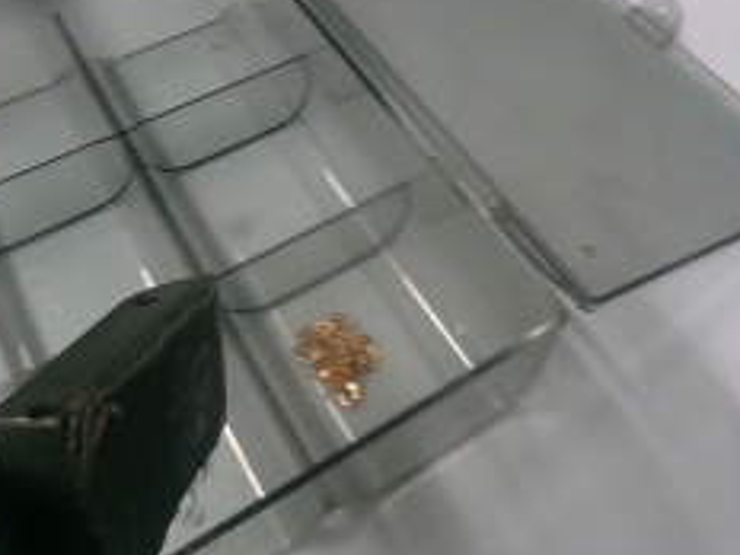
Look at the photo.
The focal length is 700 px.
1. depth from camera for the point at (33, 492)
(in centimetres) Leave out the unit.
6.6
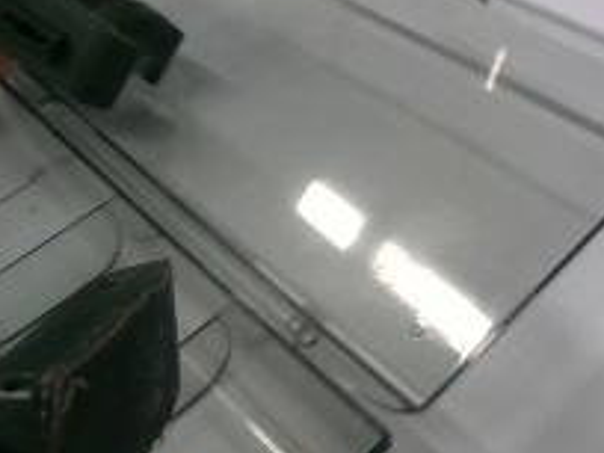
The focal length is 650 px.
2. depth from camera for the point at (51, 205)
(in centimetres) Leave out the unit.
24.0
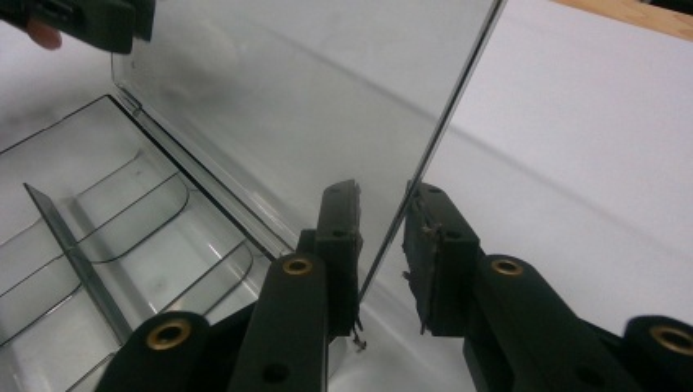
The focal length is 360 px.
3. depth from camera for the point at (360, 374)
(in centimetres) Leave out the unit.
14.5
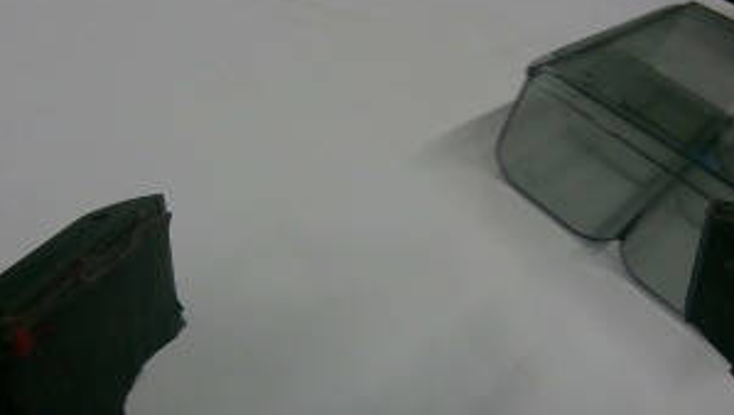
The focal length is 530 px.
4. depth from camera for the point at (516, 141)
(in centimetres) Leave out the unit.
20.9
